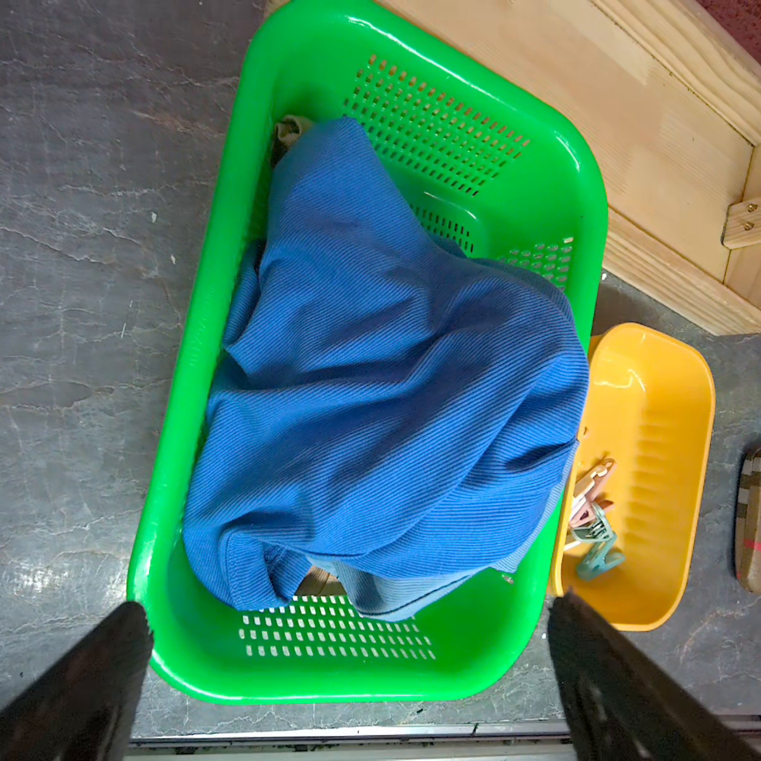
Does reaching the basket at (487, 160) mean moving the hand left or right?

right

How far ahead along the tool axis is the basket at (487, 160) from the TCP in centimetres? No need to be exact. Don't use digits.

thirty centimetres

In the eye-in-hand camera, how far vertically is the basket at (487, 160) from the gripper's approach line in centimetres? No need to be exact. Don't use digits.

eight centimetres up

